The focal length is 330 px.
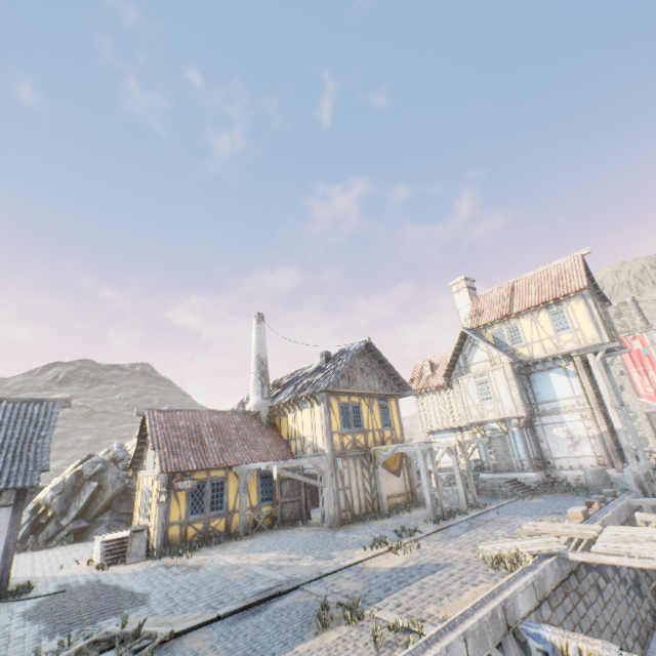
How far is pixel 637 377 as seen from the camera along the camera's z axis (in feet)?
135

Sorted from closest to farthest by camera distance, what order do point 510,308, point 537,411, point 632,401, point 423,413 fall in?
point 537,411 → point 510,308 → point 423,413 → point 632,401

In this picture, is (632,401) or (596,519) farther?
(632,401)

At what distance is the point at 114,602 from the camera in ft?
27.4

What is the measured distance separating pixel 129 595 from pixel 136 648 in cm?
365

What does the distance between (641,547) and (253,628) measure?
29.0 ft

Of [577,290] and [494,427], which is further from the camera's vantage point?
[494,427]

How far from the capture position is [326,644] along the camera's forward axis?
5574 millimetres

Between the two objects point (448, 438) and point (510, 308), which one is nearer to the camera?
point (510, 308)

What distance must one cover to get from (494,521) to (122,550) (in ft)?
46.7

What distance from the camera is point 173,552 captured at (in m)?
12.4

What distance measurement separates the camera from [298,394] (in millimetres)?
17266

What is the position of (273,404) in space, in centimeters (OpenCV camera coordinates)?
(-315, 438, 1883)

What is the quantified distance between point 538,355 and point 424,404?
9216 mm

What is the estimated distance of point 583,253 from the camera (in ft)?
64.9

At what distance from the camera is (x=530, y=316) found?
774 inches

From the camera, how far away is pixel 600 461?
54.6 ft

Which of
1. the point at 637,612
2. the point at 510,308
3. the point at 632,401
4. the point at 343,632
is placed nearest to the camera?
the point at 343,632

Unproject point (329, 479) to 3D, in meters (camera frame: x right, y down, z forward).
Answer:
(0.07, 6.88, 14.93)

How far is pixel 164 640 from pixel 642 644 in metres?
12.4

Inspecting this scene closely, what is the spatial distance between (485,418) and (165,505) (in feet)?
58.4

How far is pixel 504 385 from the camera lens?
64.5 feet

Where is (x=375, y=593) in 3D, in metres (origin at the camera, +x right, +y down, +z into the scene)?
(1.05, 5.88, 7.25)
